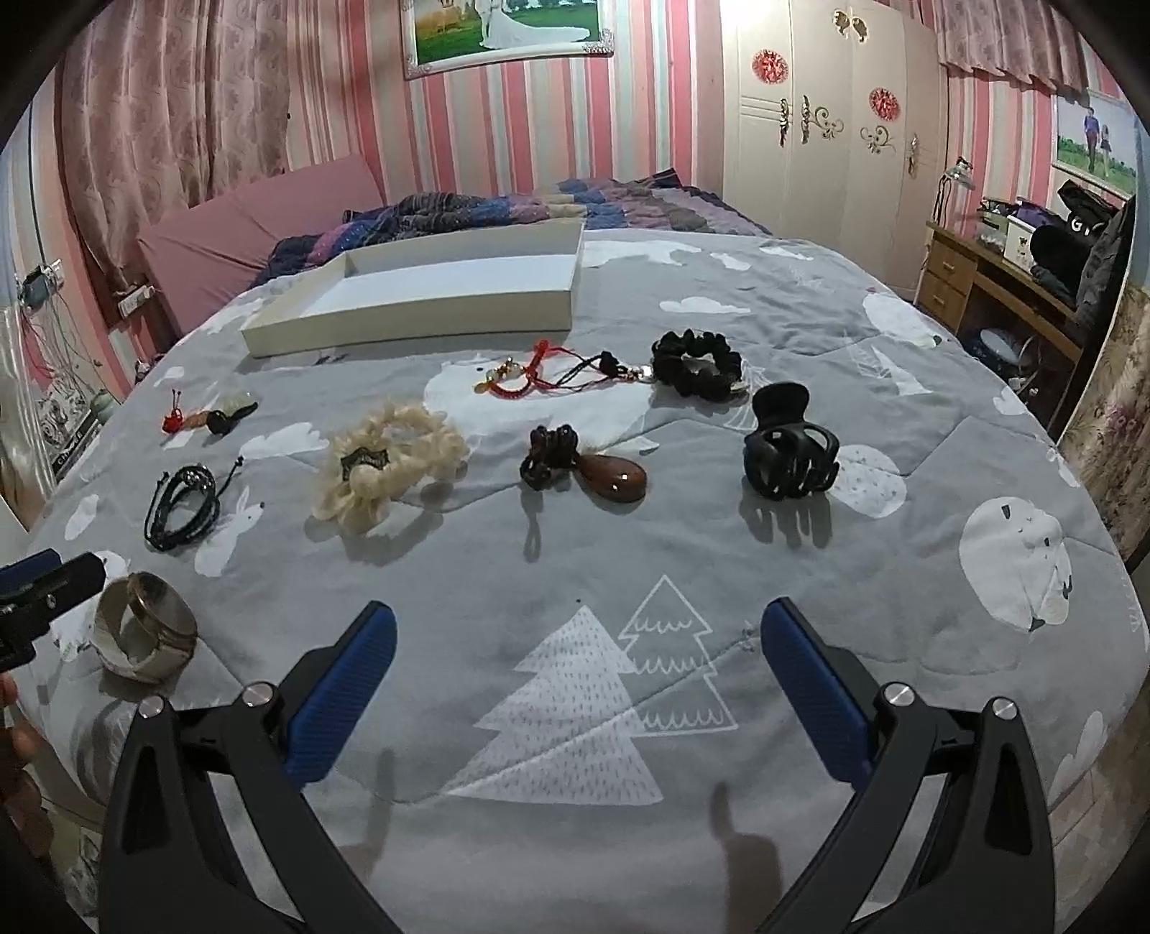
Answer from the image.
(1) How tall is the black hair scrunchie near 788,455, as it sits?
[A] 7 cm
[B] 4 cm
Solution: B
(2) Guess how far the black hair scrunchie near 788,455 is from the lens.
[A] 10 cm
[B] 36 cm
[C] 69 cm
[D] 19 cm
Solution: D
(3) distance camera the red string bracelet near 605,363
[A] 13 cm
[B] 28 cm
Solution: B
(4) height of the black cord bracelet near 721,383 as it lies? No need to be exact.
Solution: 2 cm
